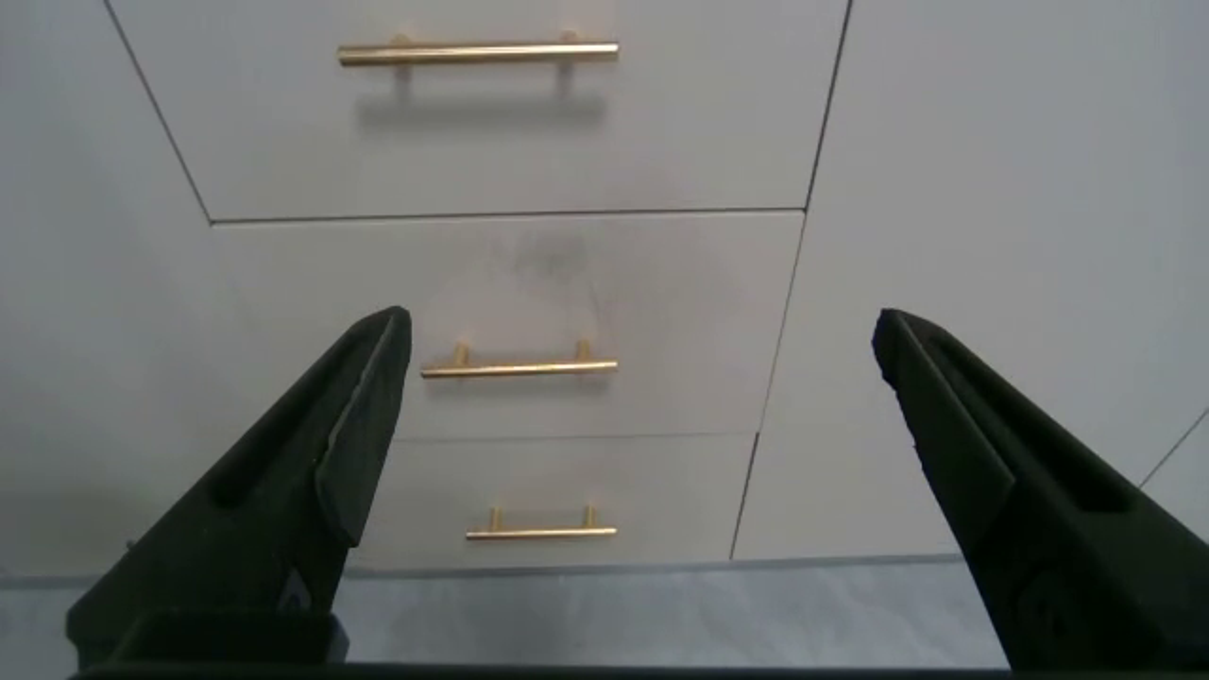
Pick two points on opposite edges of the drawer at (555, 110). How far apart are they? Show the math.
Real size: about 37.5 cm
Edges: (161, 110), (822, 110)
Size in the image = 822 - 161 = 661 px
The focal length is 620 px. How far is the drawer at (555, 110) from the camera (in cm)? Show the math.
Distance from the camera = focal length * real size / size in the image = 620 * 37.5 / 661 = 35.2 cm
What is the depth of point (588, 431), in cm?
54.8
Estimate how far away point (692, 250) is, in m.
0.420
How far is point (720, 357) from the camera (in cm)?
49.2
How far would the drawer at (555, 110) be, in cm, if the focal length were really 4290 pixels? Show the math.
Distance from the camera = focal length * real size / size in the image = 4290 * 37.5 / 661 = 243.4 cm
